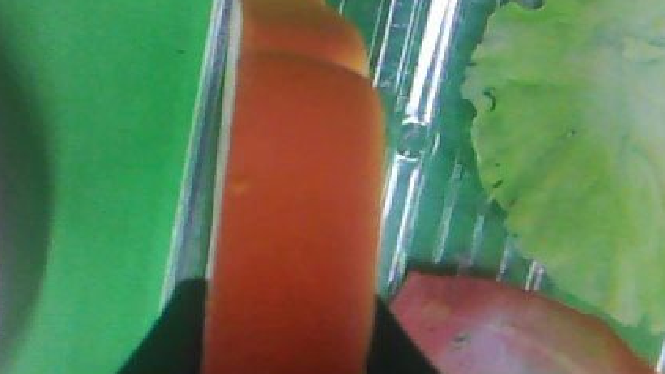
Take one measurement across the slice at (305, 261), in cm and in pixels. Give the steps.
Real span ≈ 1.8 cm
Opposite edges: (214, 254), (375, 268)
Span in pixels = √((375 - 214)² + (268 - 254)²) = 162 px
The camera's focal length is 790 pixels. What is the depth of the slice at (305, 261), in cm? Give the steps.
Distance = focal length × real span / span in pixels = 790 × 1.8 / 162 = 8.8 cm
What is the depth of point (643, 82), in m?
0.22
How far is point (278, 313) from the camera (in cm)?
8.3
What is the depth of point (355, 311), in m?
0.09
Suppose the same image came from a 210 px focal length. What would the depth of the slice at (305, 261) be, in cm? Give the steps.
Distance = focal length × real span / span in pixels = 210 × 1.8 / 162 = 2.3 cm
